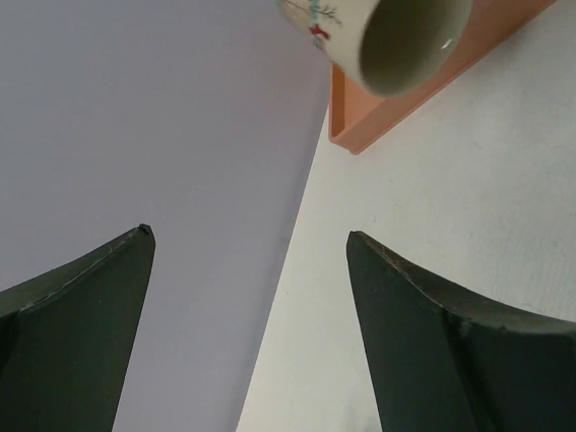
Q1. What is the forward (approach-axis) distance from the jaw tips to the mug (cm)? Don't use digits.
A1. twenty-two centimetres

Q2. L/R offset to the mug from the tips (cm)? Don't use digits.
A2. right by ten centimetres

